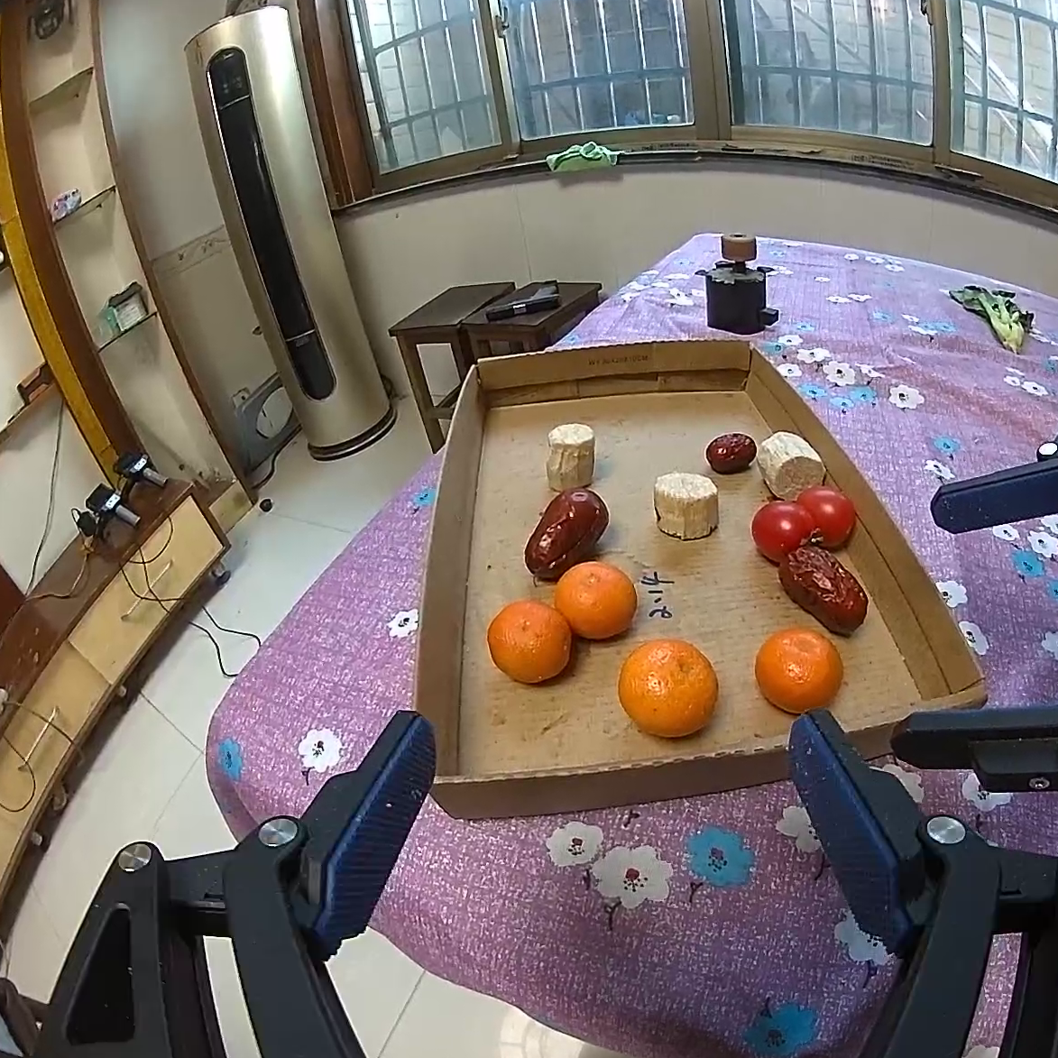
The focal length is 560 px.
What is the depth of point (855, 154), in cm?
104.8
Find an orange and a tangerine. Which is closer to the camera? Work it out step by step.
Orange: at (666, 679), depth ≈ 18.6 cm
Tangerine: at (530, 639), depth ≈ 20.6 cm
Depths: 18.6 < 20.6
Closer: orange
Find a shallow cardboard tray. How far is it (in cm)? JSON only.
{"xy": [560, 744], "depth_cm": 20.2}
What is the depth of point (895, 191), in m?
1.020
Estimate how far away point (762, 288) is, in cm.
45.2
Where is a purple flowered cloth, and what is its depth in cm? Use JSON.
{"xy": [691, 936], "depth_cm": 15.1}
